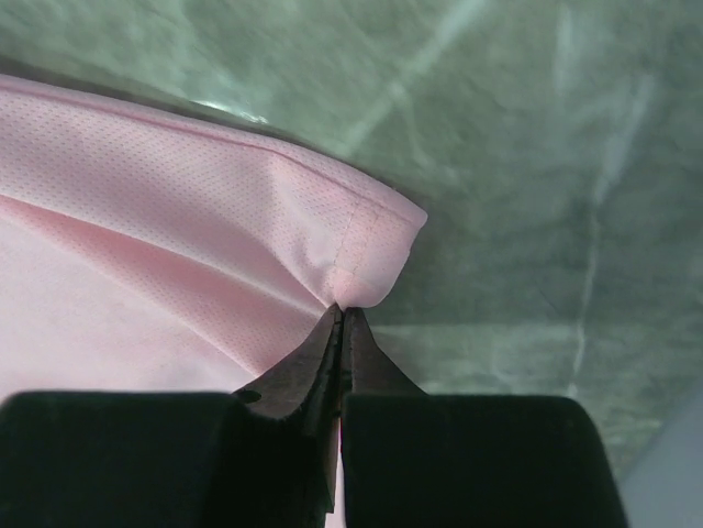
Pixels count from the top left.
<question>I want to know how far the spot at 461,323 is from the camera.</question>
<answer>14.8 cm.</answer>
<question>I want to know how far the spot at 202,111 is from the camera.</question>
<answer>11.2 cm.</answer>
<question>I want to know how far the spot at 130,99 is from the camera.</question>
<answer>11.2 cm.</answer>
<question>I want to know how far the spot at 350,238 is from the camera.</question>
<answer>12.7 cm.</answer>
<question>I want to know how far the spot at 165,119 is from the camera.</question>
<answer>11.2 cm.</answer>
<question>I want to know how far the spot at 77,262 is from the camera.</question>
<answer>14.2 cm.</answer>
